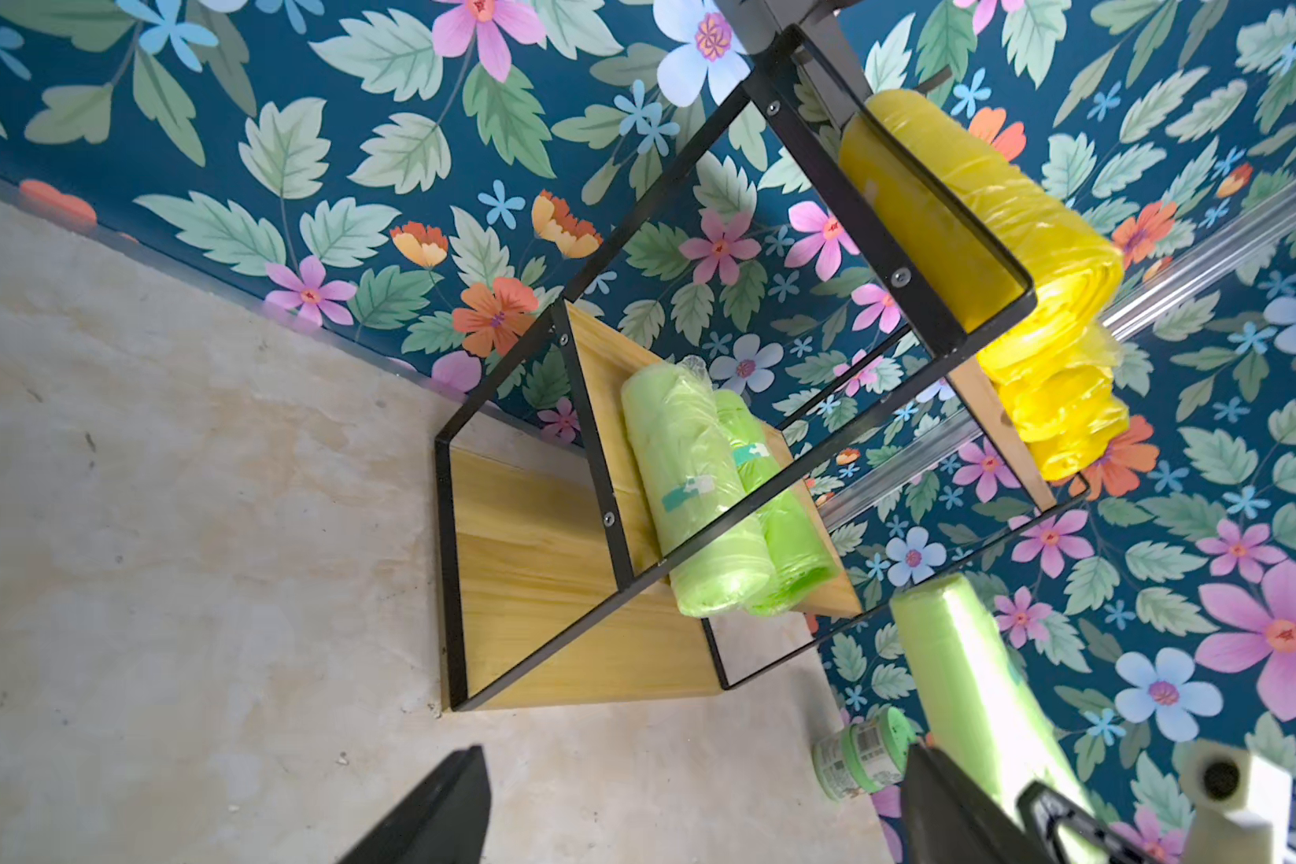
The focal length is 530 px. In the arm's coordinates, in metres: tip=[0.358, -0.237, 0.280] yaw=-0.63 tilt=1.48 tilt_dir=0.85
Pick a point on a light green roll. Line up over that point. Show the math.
Light green roll: at (681, 447)
Going straight down, the gripper lands: below the image
Gap right in the image ≈ 0.029 m
Gap up in the image ≈ 0.197 m
Image right, in the arm's axes = (cos(yaw), sin(yaw)) = (cos(-0.63), sin(-0.63)) = (0.808, -0.589)
Image up, in the arm's axes = (-sin(yaw), cos(yaw)) = (0.589, 0.808)
Move = gap right × image right + gap up × image up = 0.029 × (0.808, -0.589) + 0.197 × (0.589, 0.808) = (0.139, 0.142) m
New position = tip + move = (0.358, -0.237) + (0.139, 0.142) = (0.497, -0.095) m
Distance to move = √(0.139² + 0.142²) = 0.199 m
Lined up already (within 0.02 m)? 0.199 ≥ 0.02, so no
